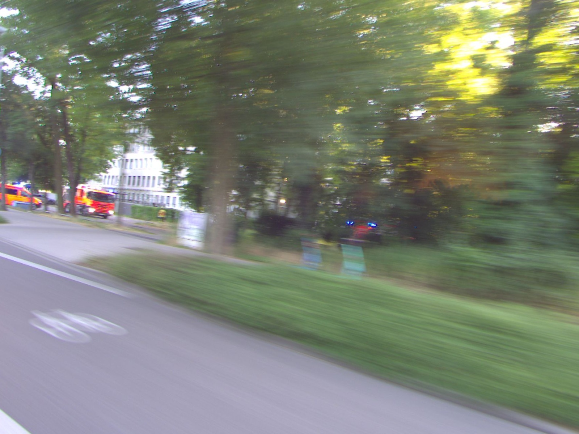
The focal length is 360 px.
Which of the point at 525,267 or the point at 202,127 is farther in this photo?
the point at 525,267

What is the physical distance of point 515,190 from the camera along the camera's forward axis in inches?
408

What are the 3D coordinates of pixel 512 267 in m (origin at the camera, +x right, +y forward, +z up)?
(5.53, 9.01, -1.20)

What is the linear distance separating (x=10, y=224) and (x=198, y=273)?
1471 centimetres

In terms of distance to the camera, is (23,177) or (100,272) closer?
(100,272)

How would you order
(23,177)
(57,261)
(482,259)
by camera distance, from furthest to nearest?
(23,177), (482,259), (57,261)

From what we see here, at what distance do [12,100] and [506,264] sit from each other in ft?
94.1

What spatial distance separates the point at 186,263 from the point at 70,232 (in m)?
11.8

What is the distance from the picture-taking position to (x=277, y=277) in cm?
621

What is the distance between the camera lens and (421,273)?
9.80m

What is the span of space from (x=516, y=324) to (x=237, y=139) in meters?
6.52

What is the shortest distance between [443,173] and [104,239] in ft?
44.9

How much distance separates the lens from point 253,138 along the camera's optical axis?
9.17m

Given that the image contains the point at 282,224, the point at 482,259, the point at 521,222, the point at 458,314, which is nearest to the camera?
the point at 458,314

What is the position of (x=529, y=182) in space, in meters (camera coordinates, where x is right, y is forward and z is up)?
(6.80, 10.37, 0.94)

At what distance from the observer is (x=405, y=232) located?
17.3 m

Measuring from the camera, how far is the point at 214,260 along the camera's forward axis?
6.94 meters

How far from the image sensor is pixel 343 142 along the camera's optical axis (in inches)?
207

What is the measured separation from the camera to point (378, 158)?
45.4 feet

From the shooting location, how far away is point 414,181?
63.4 feet

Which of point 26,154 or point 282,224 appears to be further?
point 26,154

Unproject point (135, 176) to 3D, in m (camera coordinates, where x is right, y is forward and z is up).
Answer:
(-29.59, 67.80, 7.39)

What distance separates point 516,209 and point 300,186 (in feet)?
21.7
